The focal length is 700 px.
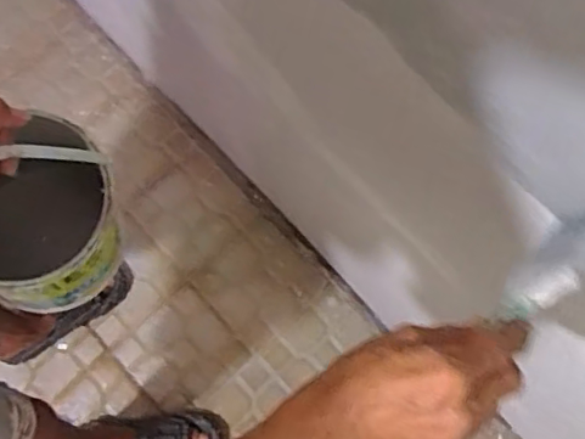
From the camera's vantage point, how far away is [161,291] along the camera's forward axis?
4.682 feet

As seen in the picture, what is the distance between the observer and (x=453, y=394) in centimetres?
40.1

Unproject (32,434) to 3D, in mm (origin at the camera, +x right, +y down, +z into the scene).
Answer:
(-311, 257, 849)

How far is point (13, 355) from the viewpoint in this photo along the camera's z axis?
4.396 feet

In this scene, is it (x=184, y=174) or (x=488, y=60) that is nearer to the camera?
(x=488, y=60)

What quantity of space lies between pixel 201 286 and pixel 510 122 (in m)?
1.028

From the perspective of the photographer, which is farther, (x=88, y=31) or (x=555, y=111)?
(x=88, y=31)

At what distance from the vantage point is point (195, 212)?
1.475 metres

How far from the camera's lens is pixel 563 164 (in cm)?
47.0

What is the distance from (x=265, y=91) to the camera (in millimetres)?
916

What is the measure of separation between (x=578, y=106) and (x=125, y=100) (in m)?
1.255

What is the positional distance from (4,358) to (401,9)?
1.122m

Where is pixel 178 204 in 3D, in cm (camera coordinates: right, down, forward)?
(-24.2, -3.1, 147.8)

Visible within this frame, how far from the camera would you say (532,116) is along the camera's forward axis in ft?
1.494

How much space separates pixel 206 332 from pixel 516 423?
614 mm

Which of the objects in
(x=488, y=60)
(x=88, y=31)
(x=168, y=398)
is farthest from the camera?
(x=88, y=31)

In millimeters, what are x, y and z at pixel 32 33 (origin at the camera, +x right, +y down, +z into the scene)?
(-592, -423, 1578)

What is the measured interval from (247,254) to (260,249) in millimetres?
29

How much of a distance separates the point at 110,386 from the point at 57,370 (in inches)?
4.23

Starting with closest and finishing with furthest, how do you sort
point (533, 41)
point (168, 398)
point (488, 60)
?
point (533, 41)
point (488, 60)
point (168, 398)

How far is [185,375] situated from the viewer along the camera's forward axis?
138.2 centimetres

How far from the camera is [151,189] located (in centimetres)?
146.7

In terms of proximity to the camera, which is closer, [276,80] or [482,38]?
[482,38]
